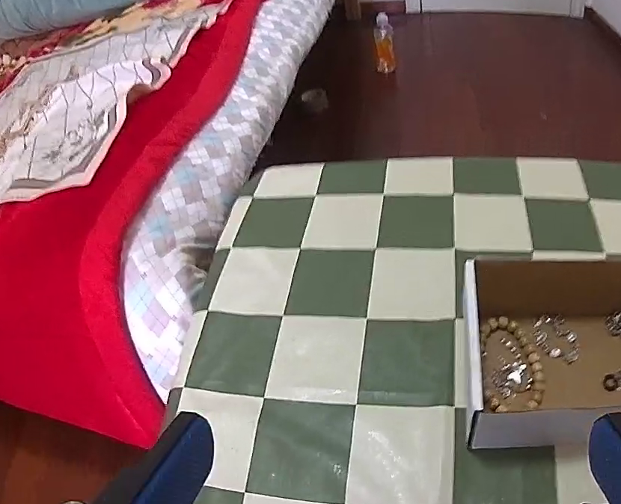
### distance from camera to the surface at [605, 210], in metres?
The surface at [605, 210] sits about 0.413 m away.

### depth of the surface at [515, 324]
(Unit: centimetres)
It's roughly 34.1 cm from the lens.

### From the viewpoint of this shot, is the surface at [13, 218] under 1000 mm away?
yes

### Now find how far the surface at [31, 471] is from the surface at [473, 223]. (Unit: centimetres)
They're about 103.4 cm apart.

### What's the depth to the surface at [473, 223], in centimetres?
Approximately 43.6 cm.

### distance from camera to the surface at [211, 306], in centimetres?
I'd say 43.3 cm.

